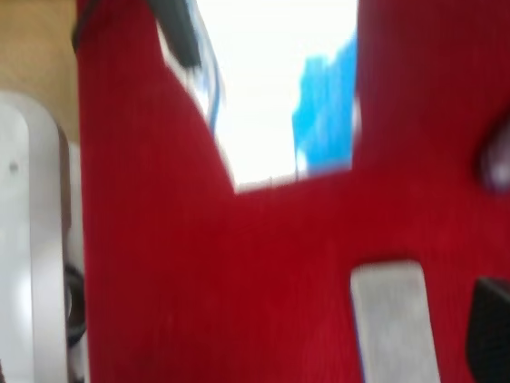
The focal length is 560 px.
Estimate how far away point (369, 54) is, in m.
0.485
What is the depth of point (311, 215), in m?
0.450
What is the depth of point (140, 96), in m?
0.459
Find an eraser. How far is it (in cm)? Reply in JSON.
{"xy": [395, 331], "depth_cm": 41.9}
